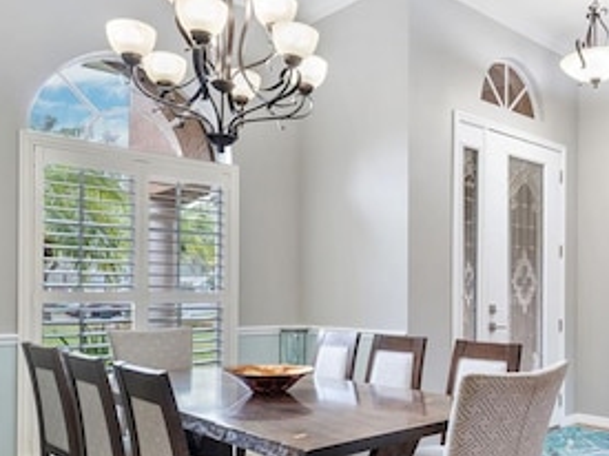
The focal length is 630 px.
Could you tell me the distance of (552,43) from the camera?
5154 millimetres

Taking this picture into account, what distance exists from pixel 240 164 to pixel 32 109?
1262 millimetres

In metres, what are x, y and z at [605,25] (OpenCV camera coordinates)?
(2.38, -1.60, 4.82)

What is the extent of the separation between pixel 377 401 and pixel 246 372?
1.87ft

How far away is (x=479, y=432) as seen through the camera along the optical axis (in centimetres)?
164

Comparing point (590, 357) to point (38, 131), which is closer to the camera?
point (38, 131)

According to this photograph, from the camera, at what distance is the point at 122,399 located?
2147mm

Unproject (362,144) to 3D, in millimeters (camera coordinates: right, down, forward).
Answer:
(418, -556, 4393)

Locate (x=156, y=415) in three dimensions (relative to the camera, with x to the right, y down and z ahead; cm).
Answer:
(-43, 56, 194)

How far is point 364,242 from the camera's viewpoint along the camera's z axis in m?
4.32

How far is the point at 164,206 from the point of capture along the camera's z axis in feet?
14.1

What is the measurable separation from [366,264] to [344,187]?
1.95 ft

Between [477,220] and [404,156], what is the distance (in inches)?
32.2

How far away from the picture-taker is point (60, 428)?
2797mm

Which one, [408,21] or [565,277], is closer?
[408,21]

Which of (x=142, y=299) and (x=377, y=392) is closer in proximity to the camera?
(x=377, y=392)

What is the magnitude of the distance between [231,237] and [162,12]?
149 cm

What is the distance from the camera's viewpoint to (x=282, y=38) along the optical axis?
2690 millimetres

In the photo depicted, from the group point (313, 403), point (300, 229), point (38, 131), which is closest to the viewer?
point (313, 403)

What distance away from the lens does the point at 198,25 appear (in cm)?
247

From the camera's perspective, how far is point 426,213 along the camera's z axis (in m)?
4.09

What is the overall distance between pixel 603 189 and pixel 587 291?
88cm

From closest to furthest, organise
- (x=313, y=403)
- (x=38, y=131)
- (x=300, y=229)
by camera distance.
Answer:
(x=313, y=403) < (x=38, y=131) < (x=300, y=229)
